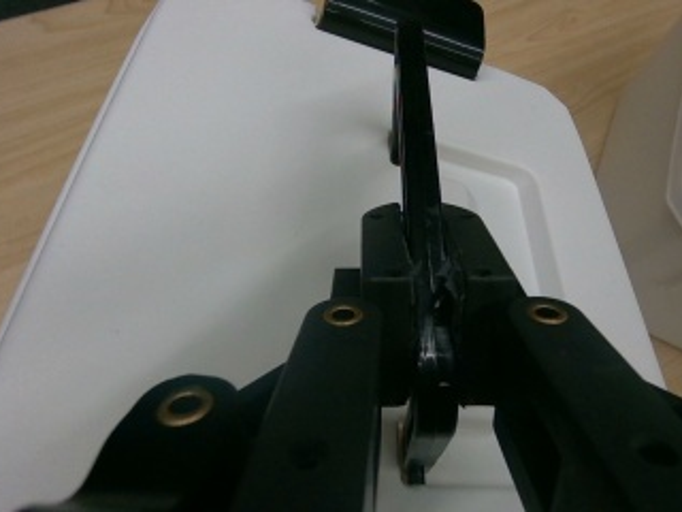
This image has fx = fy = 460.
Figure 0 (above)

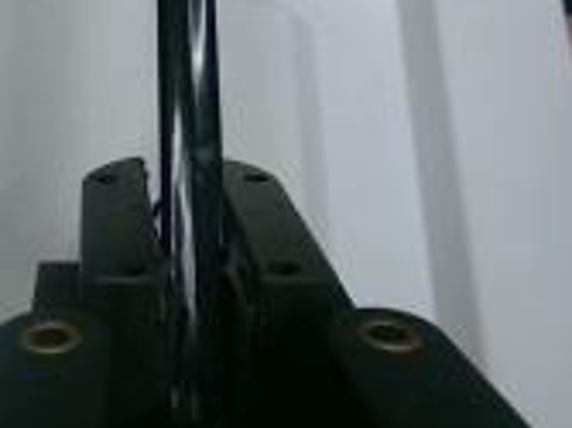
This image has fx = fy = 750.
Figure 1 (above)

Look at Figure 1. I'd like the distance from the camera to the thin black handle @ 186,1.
4 in
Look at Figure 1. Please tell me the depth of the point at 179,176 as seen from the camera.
4 in
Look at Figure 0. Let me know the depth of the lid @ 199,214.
8 in
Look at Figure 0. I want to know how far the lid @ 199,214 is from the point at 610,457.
7 in
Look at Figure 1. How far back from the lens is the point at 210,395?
4 in
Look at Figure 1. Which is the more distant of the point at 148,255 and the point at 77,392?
the point at 148,255
